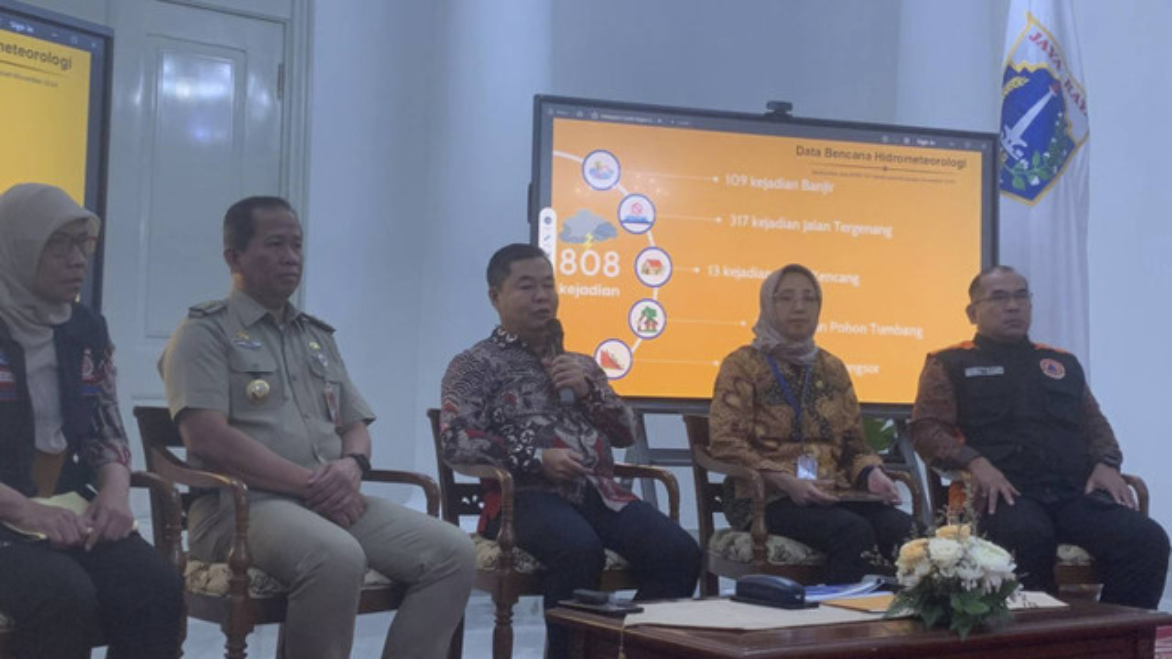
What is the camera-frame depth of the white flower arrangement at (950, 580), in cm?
260.4
